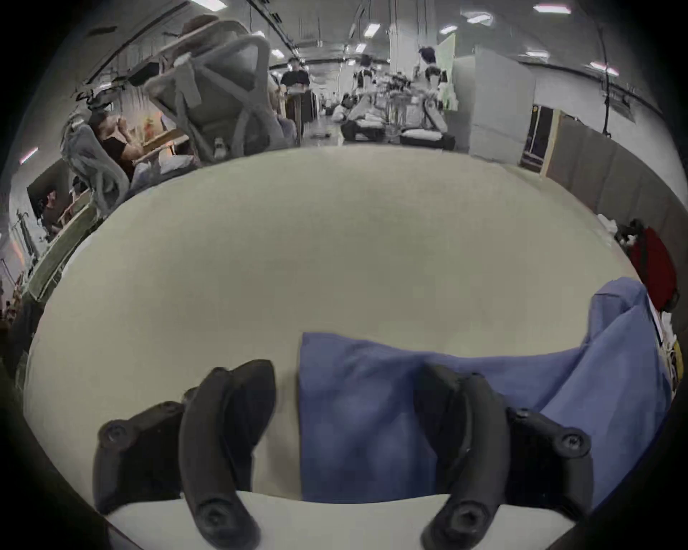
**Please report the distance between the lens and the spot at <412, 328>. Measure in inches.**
roughly 5.0 inches

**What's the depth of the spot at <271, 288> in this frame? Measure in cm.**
roughly 15.5 centimetres

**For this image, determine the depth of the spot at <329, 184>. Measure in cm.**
roughly 30.0 centimetres

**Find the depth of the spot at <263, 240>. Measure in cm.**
roughly 20.1 centimetres

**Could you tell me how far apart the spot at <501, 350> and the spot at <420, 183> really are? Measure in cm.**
roughly 29.0 centimetres

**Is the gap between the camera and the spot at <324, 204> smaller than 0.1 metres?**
nope

